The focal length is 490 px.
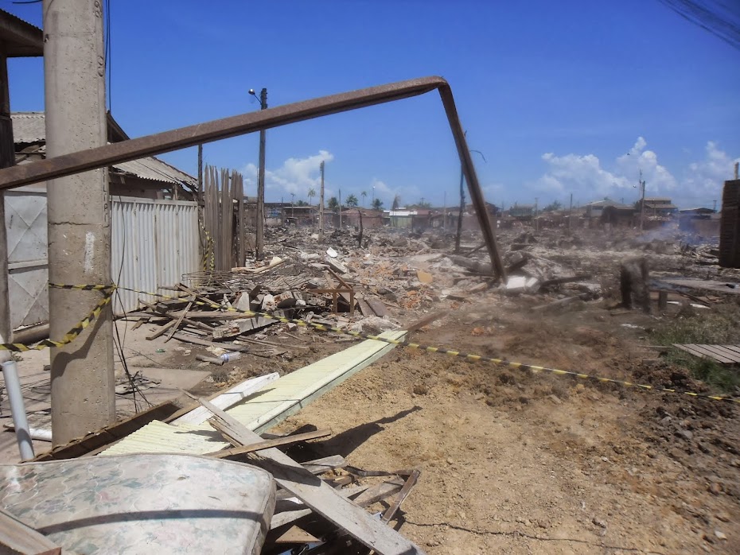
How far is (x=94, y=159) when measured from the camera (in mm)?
1862

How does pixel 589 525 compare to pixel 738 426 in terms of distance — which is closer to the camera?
pixel 589 525

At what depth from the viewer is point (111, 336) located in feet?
11.4

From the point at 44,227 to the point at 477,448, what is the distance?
24.6 ft

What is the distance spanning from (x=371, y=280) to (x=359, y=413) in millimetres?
10737

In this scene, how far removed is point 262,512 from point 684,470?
353 cm

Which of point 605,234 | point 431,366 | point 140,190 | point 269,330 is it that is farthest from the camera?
point 605,234

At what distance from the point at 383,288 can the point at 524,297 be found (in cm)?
378

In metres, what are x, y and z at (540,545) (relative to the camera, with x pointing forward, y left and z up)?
(3.12, -1.10, -1.73)

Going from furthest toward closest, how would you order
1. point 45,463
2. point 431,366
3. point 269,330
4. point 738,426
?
point 269,330, point 431,366, point 738,426, point 45,463

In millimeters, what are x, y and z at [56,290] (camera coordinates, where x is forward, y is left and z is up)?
(3229, 2089, -87)

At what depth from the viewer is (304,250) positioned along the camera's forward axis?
25.1 m

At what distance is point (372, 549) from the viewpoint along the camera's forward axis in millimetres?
2410

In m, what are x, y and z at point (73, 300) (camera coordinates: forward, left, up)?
(3.23, 1.98, -0.16)

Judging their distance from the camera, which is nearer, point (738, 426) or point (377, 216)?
point (738, 426)

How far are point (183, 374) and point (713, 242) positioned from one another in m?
33.3

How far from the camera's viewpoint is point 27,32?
5676 millimetres

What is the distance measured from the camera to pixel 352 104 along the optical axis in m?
2.12

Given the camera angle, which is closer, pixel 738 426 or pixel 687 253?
pixel 738 426

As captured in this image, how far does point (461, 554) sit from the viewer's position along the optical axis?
3.09m

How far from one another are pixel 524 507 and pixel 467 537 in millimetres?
545

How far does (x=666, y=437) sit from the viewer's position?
4.38m

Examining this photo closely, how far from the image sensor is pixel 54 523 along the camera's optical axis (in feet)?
6.17
